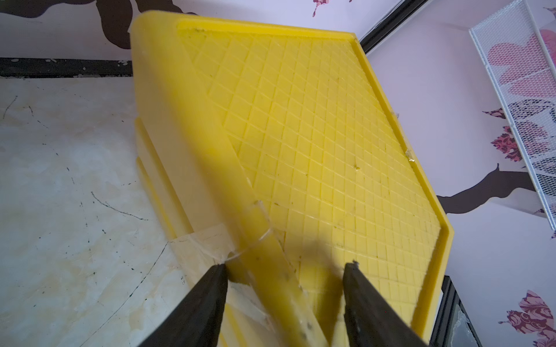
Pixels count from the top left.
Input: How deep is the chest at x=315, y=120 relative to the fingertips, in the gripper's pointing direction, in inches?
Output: 2
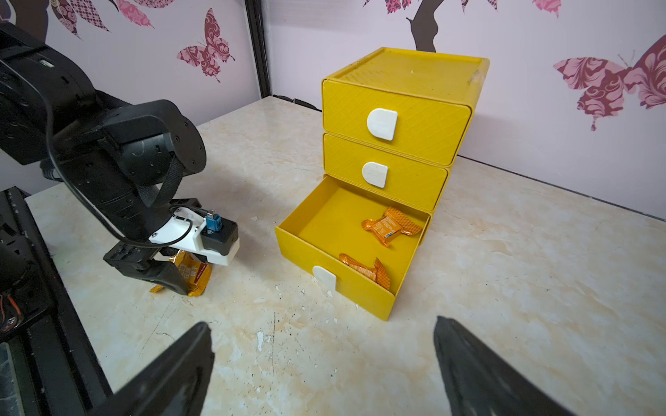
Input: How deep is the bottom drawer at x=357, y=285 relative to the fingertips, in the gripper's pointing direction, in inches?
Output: 6
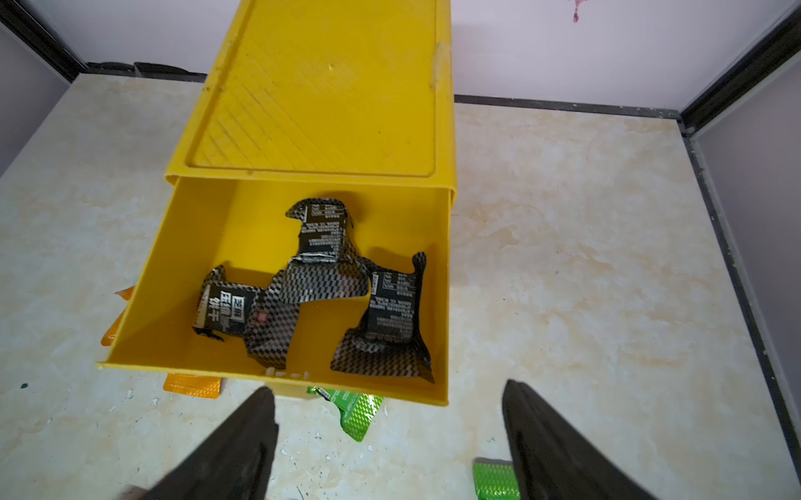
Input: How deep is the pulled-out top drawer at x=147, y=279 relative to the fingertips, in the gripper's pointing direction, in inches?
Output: 3
